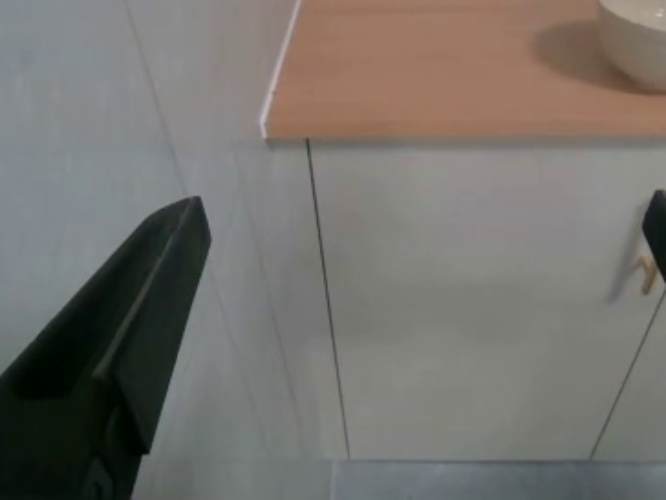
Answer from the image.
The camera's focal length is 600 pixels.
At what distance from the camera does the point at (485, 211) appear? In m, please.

0.571 metres

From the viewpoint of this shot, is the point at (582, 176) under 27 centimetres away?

no

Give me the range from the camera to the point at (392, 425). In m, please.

0.882 metres

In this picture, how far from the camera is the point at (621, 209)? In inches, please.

22.1 inches

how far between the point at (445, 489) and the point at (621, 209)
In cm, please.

67.0 centimetres

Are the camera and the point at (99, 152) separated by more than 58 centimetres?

no

